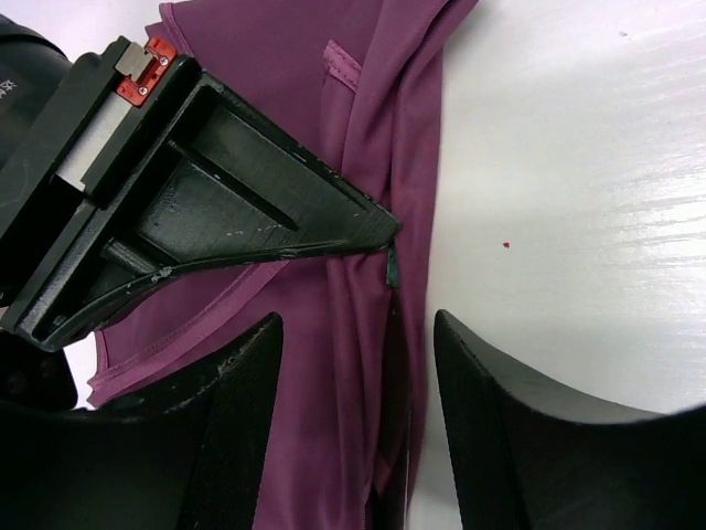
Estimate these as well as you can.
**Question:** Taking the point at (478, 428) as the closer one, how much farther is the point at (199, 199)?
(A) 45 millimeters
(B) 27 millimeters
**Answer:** (A) 45 millimeters

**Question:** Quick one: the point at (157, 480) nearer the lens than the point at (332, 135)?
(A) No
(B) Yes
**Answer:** (B) Yes

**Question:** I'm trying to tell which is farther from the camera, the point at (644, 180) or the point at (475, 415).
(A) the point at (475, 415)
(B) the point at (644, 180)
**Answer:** (B) the point at (644, 180)

